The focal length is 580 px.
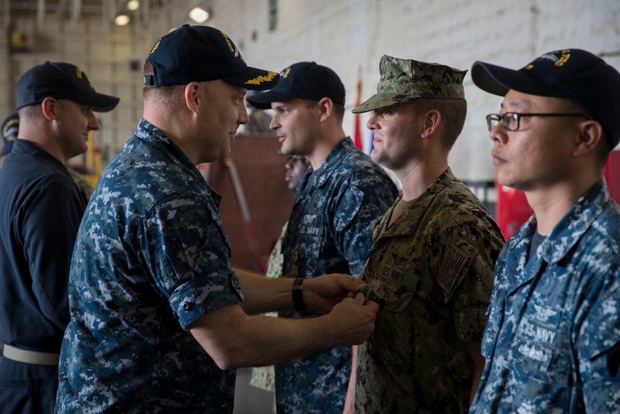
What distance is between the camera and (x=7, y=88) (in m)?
16.4

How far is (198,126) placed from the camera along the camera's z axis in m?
1.66

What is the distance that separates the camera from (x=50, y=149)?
2678mm

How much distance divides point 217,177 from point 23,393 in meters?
4.16

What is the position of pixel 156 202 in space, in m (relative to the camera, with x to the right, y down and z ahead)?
(-0.38, -0.01, 1.42)

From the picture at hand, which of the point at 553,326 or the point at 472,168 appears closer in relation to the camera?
the point at 553,326

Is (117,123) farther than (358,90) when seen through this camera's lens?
Yes

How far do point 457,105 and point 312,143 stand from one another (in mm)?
912

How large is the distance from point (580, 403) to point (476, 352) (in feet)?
1.61

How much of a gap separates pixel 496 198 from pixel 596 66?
151 inches

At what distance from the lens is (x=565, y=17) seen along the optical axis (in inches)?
163

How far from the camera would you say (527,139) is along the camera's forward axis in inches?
50.2

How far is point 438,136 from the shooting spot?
1.96 meters

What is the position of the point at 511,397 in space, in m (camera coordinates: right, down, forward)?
(0.42, 0.40, 1.20)

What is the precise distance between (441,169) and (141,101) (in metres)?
16.7

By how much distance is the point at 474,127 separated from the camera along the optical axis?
529 cm

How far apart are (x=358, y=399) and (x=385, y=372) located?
0.52 feet

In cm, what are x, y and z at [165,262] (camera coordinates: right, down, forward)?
(-35, 14, 140)

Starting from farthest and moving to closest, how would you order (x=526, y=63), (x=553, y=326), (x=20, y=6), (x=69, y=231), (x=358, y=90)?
1. (x=20, y=6)
2. (x=358, y=90)
3. (x=526, y=63)
4. (x=69, y=231)
5. (x=553, y=326)

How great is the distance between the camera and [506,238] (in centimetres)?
395

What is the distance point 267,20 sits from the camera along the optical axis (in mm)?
10211

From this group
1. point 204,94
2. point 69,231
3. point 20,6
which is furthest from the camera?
point 20,6

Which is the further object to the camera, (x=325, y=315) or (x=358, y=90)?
(x=358, y=90)
